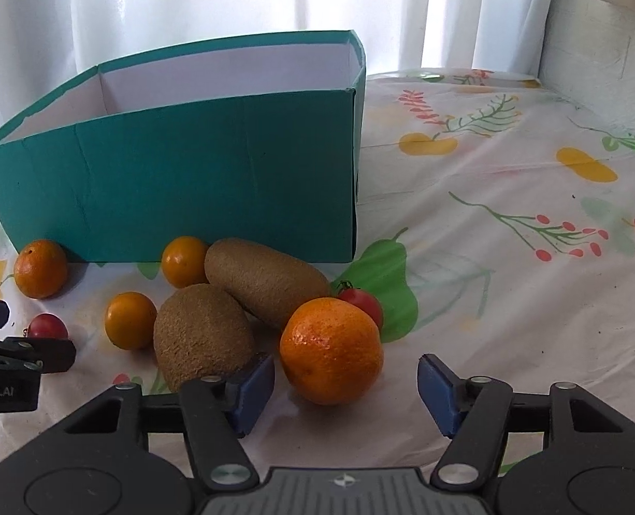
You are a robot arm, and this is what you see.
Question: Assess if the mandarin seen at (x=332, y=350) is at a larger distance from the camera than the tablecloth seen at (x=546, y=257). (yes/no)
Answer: no

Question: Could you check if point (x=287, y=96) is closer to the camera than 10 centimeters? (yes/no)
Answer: no

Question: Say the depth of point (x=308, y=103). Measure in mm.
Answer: 174 millimeters from the camera.

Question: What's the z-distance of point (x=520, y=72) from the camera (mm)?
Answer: About 554 millimeters from the camera.

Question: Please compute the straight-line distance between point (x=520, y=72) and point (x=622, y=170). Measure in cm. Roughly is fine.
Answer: About 32 centimeters.

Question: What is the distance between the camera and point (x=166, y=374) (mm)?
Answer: It's about 157 millimeters away.

